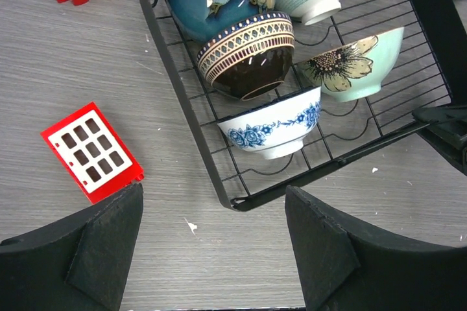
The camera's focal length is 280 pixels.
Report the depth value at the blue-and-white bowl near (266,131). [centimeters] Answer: About 27.4 centimeters from the camera.
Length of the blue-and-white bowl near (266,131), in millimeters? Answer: It's 92 millimeters long.
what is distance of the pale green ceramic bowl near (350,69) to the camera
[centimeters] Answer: Roughly 30.6 centimeters from the viewpoint.
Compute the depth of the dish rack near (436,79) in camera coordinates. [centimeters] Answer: The dish rack near (436,79) sits about 45.3 centimeters away.
